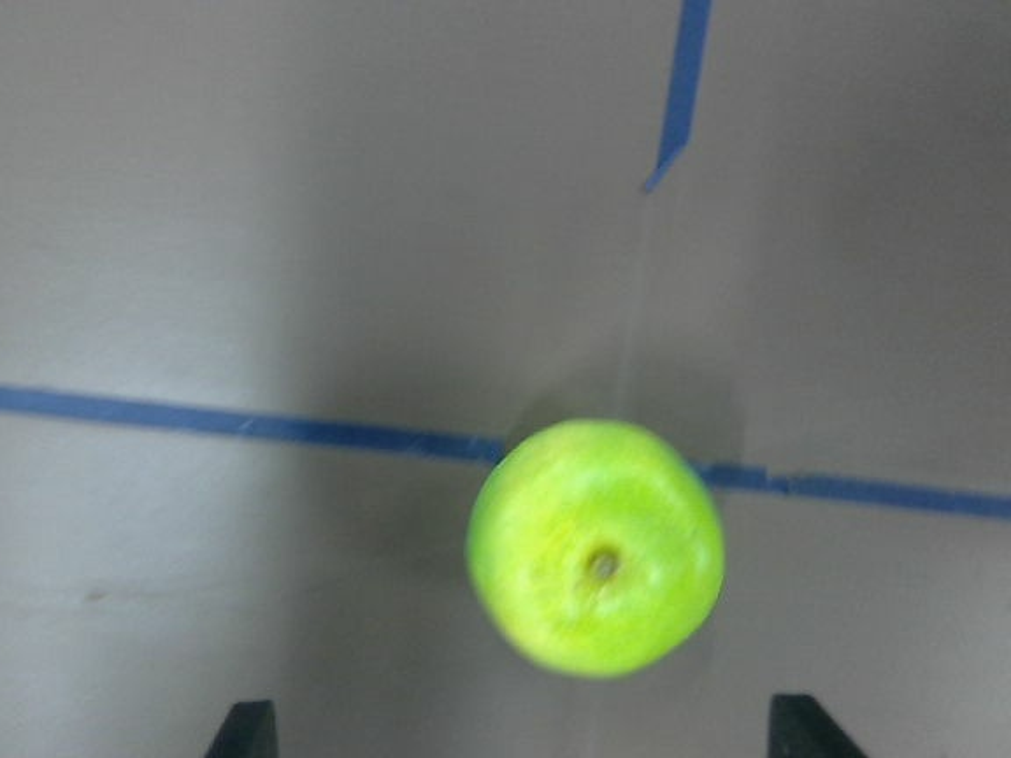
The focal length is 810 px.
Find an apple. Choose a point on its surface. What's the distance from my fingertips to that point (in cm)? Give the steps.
Where the fingertips would meet: at (517, 716), depth ~ 16.0 cm
Apple: at (595, 534), depth ~ 23.7 cm
Ahead = object depth - fingertip depth = 23.7 - 16.0 = 7.7 cm
Right of the fingertips ~ 2.9 cm
Down from the fingertips ~ -2.5 cm
Total distance = sqrt(ahead**2 + right**2 + down**2) = sqrt(7.7**2 + 2.9**2 + (-2.5)**2) = 8.6 cm
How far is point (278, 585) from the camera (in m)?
0.305
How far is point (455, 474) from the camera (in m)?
0.299
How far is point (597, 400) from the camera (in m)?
0.296
